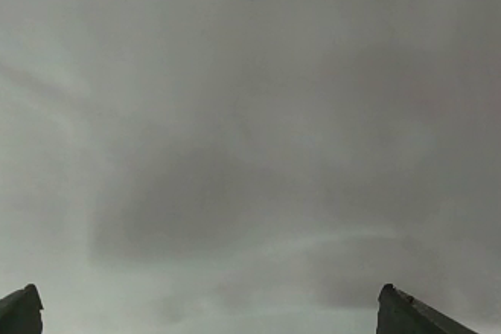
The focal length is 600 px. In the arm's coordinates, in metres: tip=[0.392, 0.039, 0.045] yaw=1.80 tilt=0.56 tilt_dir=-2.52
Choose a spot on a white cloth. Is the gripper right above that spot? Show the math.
White cloth: pixel (229, 95)
Where the gripper would land: (233, 255)
Offset right in the picture ≈ -0.001 m
Offset up in the picture ≈ 0.048 m
Picture right, in the arm's axes = (cos(yaw), sin(yaw)) = (cos(1.80), sin(1.80)) = (-0.227, 0.974)
Picture up, in the arm's axes = (-sin(yaw), cos(yaw)) = (-0.974, -0.227)
Move = offset right × picture right + offset up × picture up = -0.001 × (-0.227, 0.974) + 0.048 × (-0.974, -0.227) = (-0.047, -0.012) m
New position = tip + move = (0.392, 0.039) + (-0.047, -0.012) = (0.345, 0.027) m
Distance to move = √((-0.047)² + (-0.012)²) = 0.049 m
Lined up (within 0.02 m)? 0.049 ≥ 0.02, so no
